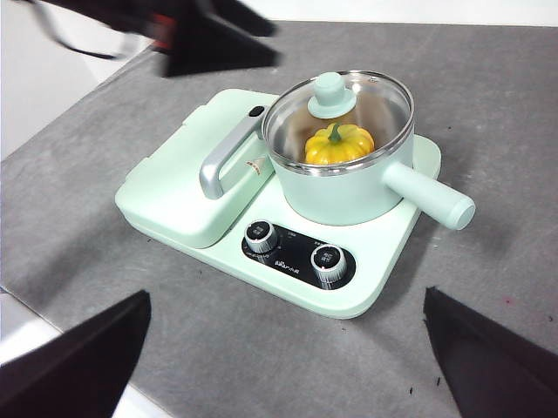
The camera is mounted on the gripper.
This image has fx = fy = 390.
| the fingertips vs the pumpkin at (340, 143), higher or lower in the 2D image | lower |
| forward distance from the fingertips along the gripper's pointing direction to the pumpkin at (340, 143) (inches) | 13.0 |
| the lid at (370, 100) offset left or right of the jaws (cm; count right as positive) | 9.2 |
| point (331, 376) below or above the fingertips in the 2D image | below |
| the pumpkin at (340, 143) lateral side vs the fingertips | right |
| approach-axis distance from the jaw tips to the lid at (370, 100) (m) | 0.339 |
